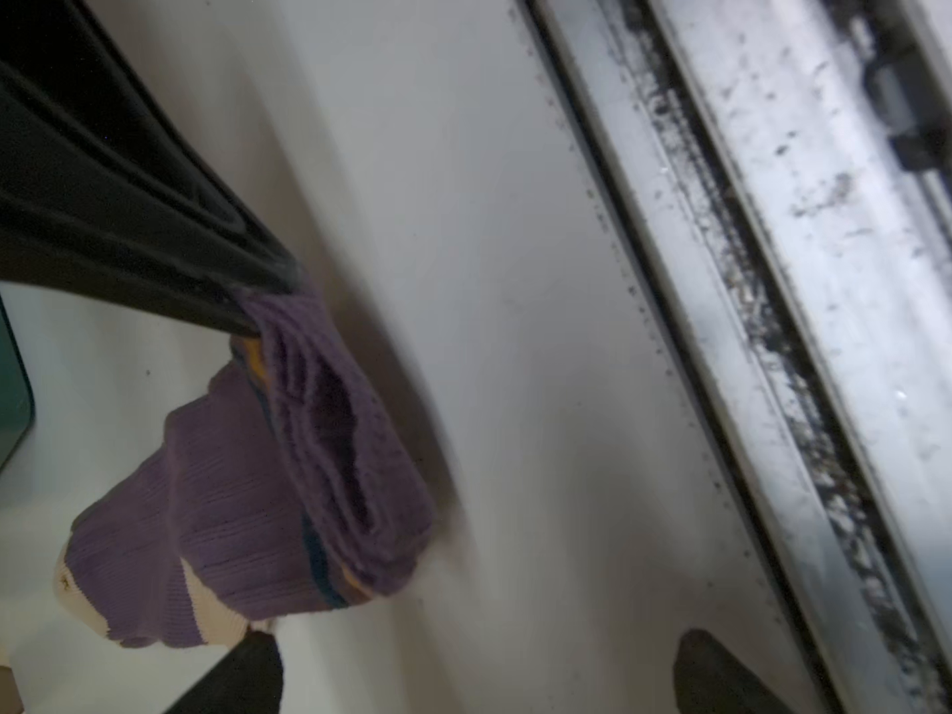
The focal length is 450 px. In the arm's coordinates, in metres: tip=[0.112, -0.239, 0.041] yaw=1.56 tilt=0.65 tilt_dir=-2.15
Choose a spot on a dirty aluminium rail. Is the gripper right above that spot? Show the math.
Dirty aluminium rail: pixel (812, 348)
Going straight down, the gripper lands at: (544, 582)
Offset right in the image ~ 0.055 m
Offset up in the image ~ 0.061 m
Image right, in the arm's axes = (cos(yaw), sin(yaw)) = (cos(1.56), sin(1.56)) = (0.011, 1.000)
Image up, in the arm's axes = (-sin(yaw), cos(yaw)) = (-1.000, 0.011)
Move = offset right * image right + offset up * image up = 0.055 * (0.011, 1.000) + 0.061 * (-1.000, 0.011) = (-0.060, 0.056) m
Target = tip + move = (0.112, -0.239) + (-0.060, 0.056) = (0.052, -0.183) m
Length of the move = sqrt((-0.060)**2 + 0.056**2) = 0.082 m
Lined up (within 0.02 m)? 0.082 >= 0.02, so no
